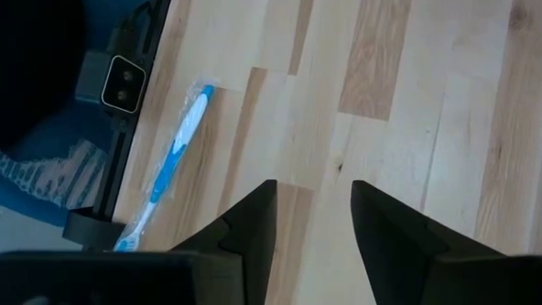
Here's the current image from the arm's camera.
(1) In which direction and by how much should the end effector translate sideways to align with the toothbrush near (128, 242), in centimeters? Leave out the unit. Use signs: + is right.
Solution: -15.3
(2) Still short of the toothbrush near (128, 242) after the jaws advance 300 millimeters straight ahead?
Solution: no
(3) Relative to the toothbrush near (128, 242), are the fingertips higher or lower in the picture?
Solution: higher
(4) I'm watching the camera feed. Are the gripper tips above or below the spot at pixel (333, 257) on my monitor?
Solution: above
